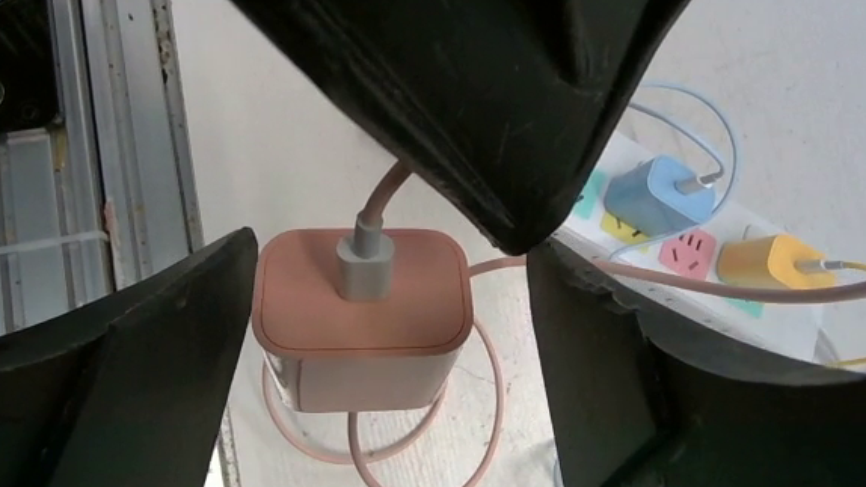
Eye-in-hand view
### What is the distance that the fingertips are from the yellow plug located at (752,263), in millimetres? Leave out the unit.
277

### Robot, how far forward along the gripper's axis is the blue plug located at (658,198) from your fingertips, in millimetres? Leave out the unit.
113

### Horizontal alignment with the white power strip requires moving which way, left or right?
right

